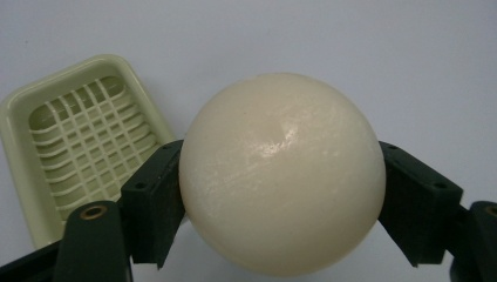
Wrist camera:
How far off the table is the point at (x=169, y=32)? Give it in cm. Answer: 0.0 centimeters
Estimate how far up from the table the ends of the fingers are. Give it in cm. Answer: 6.3 centimeters
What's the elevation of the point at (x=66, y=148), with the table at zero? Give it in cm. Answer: 1.5 centimeters
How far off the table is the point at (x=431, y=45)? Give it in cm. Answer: 0.0 centimeters
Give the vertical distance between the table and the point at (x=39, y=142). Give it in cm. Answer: 1.8 centimeters
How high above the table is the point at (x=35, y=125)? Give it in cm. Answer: 1.6 centimeters
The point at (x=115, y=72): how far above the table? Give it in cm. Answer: 2.4 centimeters
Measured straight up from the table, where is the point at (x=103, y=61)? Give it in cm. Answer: 3.0 centimeters
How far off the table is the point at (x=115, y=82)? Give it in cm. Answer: 1.7 centimeters
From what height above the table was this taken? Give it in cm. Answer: 16.9 centimeters
